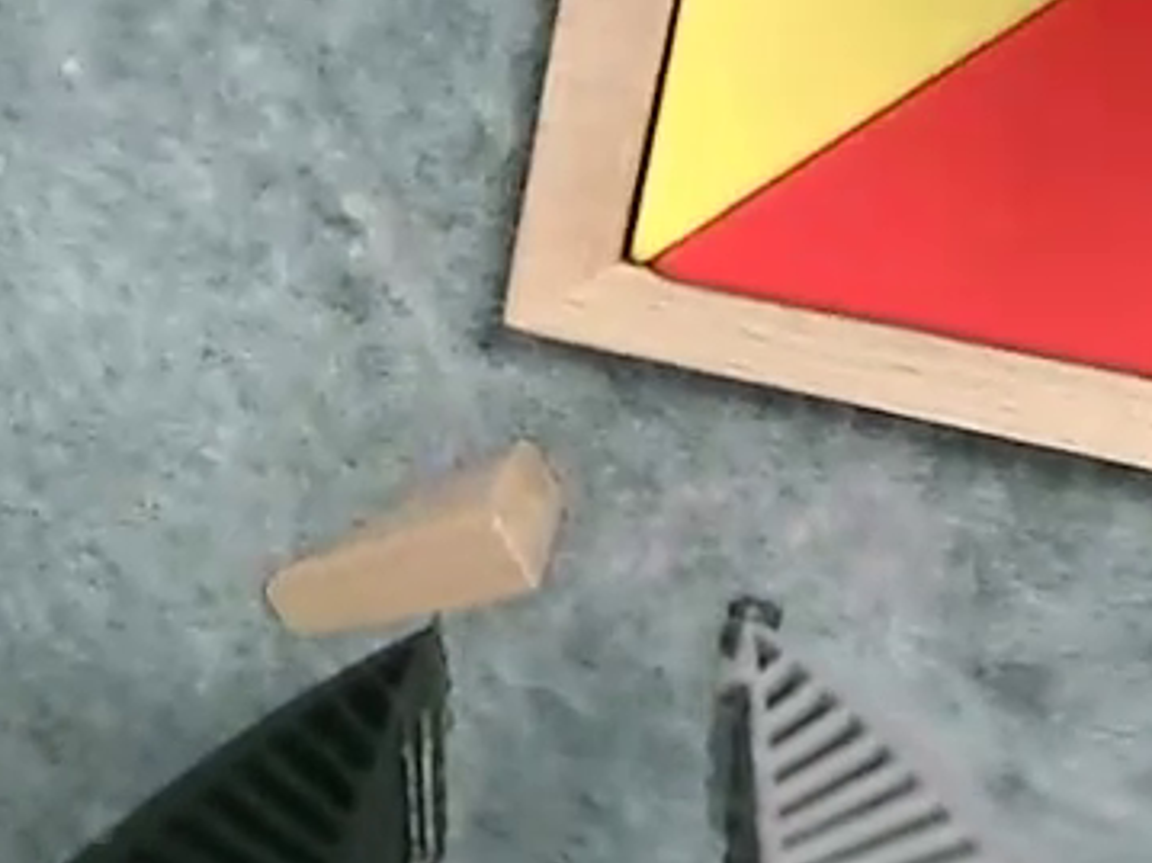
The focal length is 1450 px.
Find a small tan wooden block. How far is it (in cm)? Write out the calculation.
Location: (421, 550)
Opposite edges: (397, 507), (443, 610)
Span in pixels = √((443 - 397)² + (610 - 507)²) = 113 px
Real span ≈ 1.2 cm
Depth = focal length · real span / span in pixels = 1450 · 1.2 / 113 = 15.4 cm
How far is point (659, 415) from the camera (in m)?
0.15
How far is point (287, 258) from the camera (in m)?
0.15
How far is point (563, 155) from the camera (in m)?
0.14
